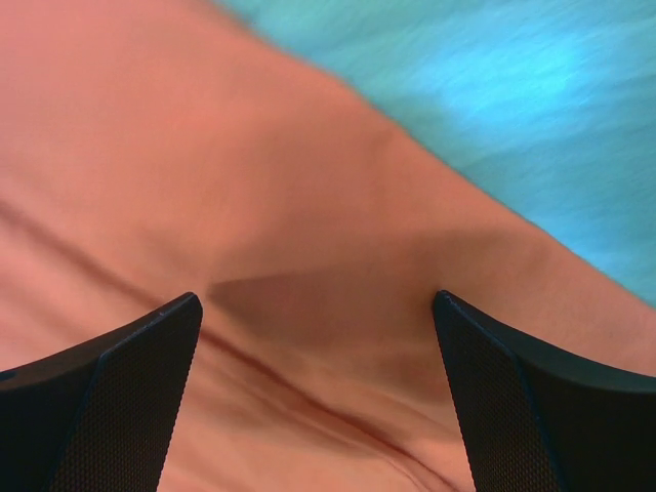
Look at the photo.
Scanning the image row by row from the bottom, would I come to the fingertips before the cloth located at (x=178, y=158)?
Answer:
yes
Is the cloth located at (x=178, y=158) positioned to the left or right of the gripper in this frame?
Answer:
left
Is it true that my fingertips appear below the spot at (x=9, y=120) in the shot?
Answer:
yes
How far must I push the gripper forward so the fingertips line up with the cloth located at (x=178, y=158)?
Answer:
4.5 centimeters
